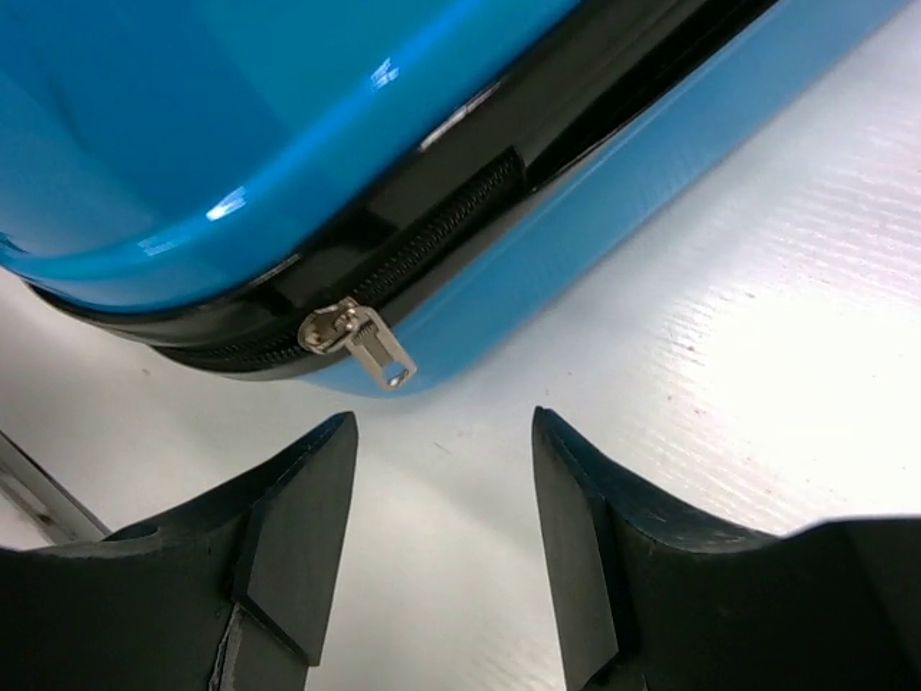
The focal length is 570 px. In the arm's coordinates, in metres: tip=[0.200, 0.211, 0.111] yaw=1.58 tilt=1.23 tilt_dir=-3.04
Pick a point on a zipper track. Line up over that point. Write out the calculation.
Zipper track: at (497, 186)
Going straight down, the gripper lands at: (512, 467)
Gap right in the picture ≈ 0.023 m, ignoring height (the point only appears left of the landing spot because of the viewpoint)
Gap up in the picture ≈ 0.049 m
Picture right, in the arm's axes = (cos(yaw), sin(yaw)) = (cos(1.58), sin(1.58)) = (-0.009, 1.000)
Picture up, in the arm's axes = (-sin(yaw), cos(yaw)) = (-1.000, -0.009)
Move = gap right * picture right + gap up * picture up = 0.023 * (-0.009, 1.000) + 0.049 * (-1.000, -0.009) = (-0.049, 0.023) m
Goal = tip + move = (0.200, 0.211) + (-0.049, 0.023) = (0.151, 0.234) m
Distance to move = sqrt((-0.049)^2 + 0.023^2) = 0.054 m
Already lined up (within 0.02 m)? 0.054 >= 0.02, so no
